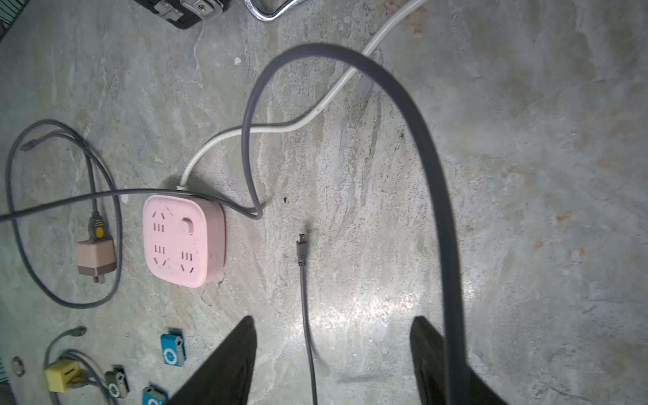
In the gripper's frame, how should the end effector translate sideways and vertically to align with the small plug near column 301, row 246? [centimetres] Left by 3.2 centimetres / down by 6.5 centimetres
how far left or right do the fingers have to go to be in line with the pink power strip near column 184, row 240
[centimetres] Left by 16.9 centimetres
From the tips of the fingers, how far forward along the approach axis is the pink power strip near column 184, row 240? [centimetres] 15.1 centimetres
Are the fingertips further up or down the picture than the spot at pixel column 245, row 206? Down
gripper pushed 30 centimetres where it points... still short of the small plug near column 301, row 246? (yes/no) No
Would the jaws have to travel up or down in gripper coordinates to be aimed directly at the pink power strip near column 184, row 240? Down
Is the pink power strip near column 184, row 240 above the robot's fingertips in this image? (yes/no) Yes
